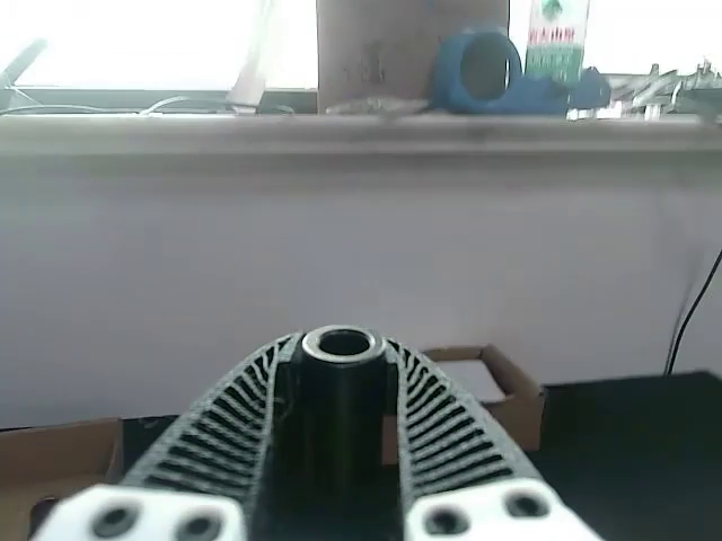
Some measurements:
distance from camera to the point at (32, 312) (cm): 45.9
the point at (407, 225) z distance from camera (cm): 49.3
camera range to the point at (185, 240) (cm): 46.4
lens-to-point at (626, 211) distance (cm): 52.4
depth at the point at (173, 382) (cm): 49.8
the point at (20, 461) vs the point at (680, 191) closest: point at (20, 461)
